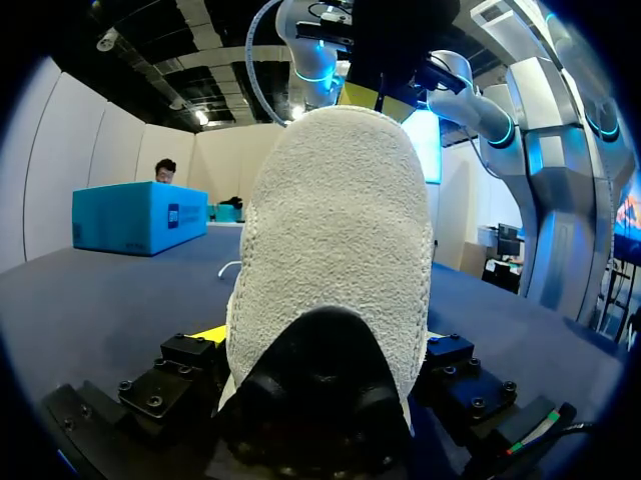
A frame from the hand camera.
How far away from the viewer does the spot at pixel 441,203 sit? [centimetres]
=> 245.3
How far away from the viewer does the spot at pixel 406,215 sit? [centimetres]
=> 5.5
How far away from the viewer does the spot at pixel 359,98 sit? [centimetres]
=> 12.2
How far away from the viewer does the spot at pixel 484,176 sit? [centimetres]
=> 225.2
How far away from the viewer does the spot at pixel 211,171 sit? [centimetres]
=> 229.8
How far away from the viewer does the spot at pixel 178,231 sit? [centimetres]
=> 43.1
